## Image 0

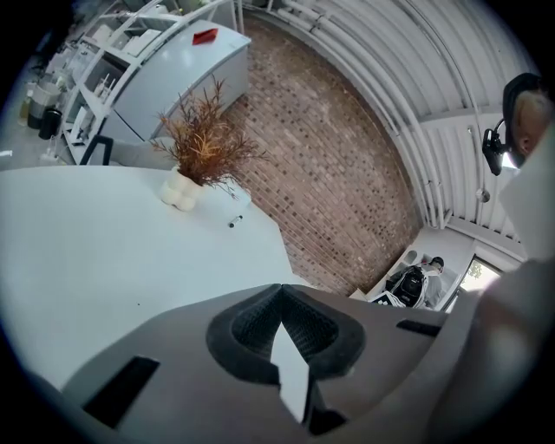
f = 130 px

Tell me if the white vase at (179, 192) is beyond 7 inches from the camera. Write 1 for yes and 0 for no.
1
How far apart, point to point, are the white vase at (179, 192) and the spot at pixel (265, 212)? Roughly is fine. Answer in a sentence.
The distance is about 42 inches.
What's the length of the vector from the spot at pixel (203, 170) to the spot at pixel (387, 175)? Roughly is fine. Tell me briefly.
Roughly 80 inches in a straight line.
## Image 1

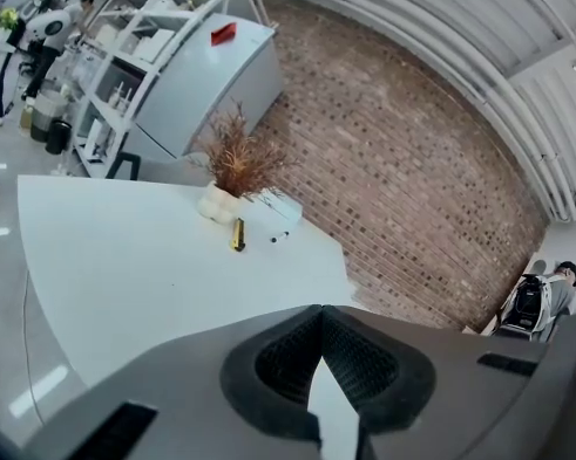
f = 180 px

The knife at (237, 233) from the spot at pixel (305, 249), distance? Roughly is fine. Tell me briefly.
About 12 inches.
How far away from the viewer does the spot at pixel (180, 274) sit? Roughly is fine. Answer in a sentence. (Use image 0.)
I'd estimate 7 inches.
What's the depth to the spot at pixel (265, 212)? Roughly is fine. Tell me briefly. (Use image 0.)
Approximately 52 inches.
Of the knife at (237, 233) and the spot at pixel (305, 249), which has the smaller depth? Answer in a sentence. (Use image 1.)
The knife at (237, 233) is closest.
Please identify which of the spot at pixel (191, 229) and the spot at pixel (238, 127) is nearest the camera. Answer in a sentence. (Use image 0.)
That would be the spot at pixel (191, 229).
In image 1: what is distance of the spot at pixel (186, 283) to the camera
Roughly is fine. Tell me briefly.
Approximately 10 inches.
